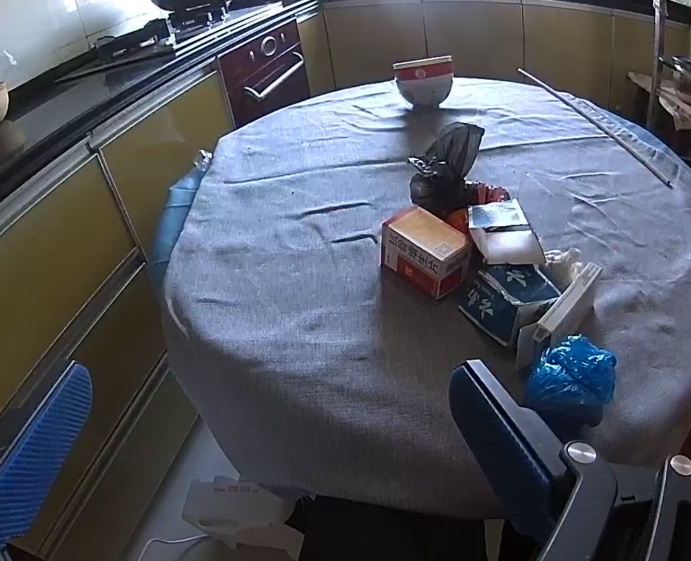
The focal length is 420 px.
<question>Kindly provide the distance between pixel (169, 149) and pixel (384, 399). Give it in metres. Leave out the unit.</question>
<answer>0.63</answer>
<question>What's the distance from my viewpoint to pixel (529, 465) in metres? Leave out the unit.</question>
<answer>0.08</answer>
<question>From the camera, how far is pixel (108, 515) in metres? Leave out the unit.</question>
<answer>0.62</answer>
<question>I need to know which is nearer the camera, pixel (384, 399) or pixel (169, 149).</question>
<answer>pixel (384, 399)</answer>
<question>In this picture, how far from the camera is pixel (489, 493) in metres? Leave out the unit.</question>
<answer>0.26</answer>
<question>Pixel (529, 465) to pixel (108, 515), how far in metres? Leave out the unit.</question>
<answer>0.83</answer>
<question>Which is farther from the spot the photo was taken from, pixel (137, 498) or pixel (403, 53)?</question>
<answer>pixel (403, 53)</answer>
